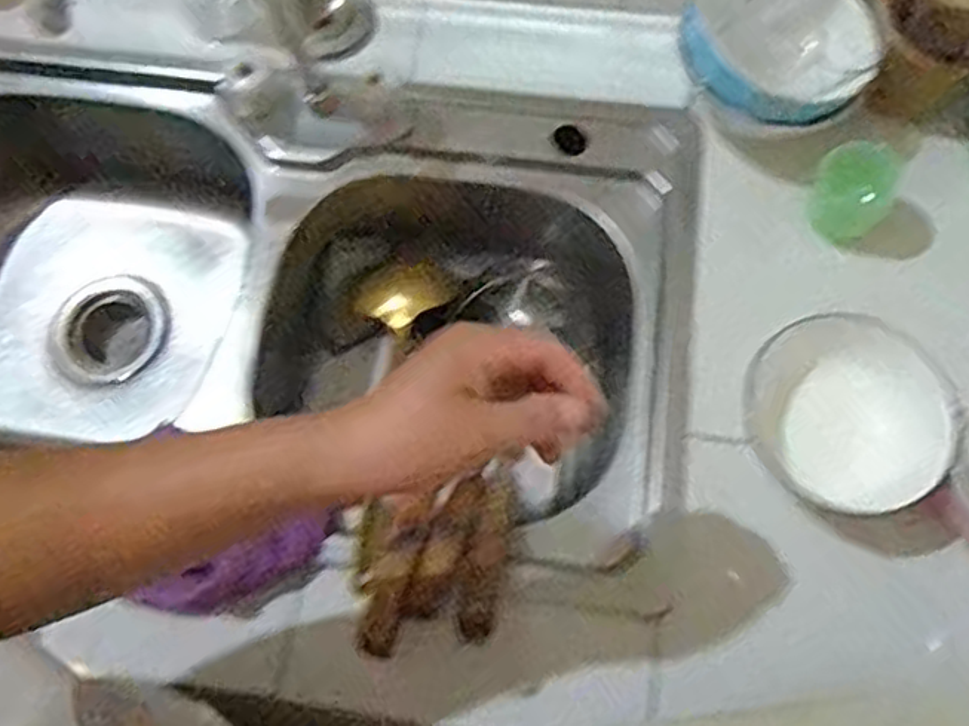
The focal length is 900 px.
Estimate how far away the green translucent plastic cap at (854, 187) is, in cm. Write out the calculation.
Opposite edges: (852, 140), (852, 243)
True size ≈ 7.7 cm
Size in pixels = 243 - 140 = 103 px
Depth = focal length * true size / size in pixels = 900 * 7.7 / 103 = 67.3 cm
